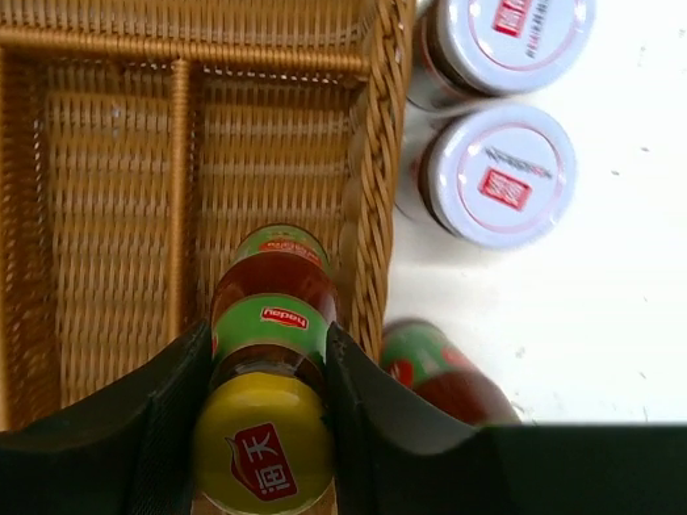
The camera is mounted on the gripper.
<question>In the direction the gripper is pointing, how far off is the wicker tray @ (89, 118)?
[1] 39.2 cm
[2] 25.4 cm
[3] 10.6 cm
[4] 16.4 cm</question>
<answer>[4] 16.4 cm</answer>
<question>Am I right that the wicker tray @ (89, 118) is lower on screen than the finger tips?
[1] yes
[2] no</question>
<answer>[2] no</answer>
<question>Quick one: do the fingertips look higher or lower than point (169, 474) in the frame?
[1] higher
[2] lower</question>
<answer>[1] higher</answer>
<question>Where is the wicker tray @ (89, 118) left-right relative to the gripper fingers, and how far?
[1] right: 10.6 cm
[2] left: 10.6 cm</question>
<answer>[2] left: 10.6 cm</answer>
